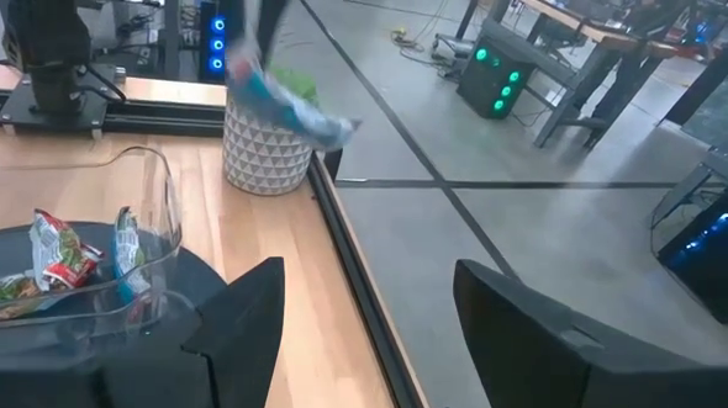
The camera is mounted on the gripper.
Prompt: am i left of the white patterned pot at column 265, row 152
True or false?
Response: false

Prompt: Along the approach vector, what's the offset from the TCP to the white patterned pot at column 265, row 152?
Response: 0.436 m

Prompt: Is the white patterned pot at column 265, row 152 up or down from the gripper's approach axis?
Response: down

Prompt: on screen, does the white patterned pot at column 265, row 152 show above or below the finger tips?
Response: above

